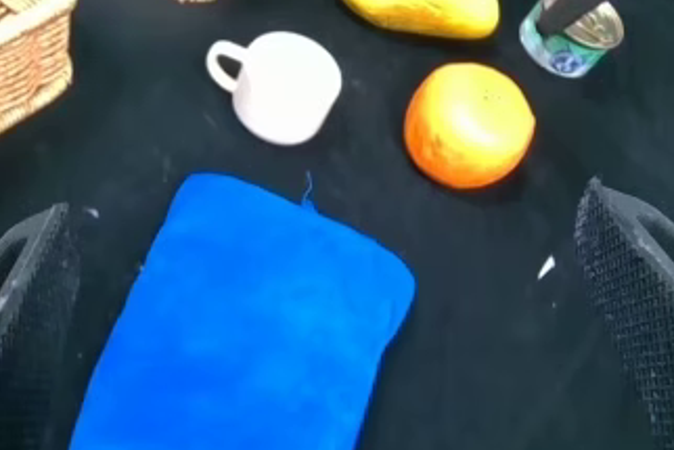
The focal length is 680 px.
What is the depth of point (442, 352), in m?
0.354
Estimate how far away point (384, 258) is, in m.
0.335
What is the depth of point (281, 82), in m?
0.364
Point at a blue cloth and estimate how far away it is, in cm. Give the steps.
Position in the image: (268, 302)
Edge pixels: (121, 311), (366, 405)
Size in the image = sqrt((366 - 121)**2 + (405 - 311)**2) = 262 px
Actual size ~ 11.4 cm
Depth = focal length * actual size / size in the image = 680 * 11.4 / 262 = 29.6 cm
